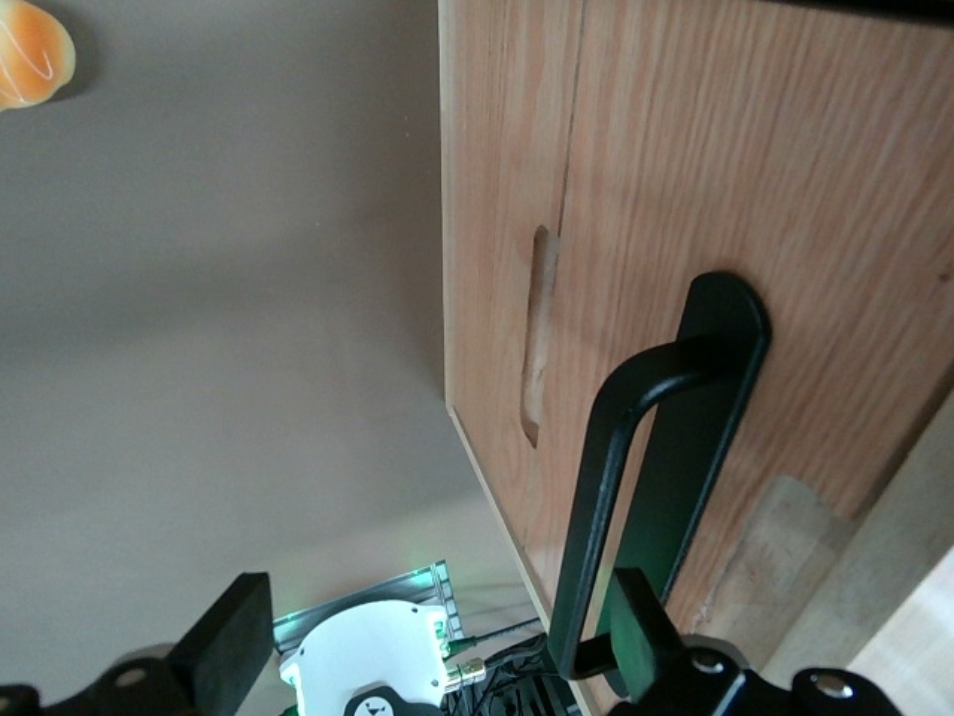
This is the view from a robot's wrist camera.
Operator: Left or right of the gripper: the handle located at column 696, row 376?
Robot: Going by the photo, right.
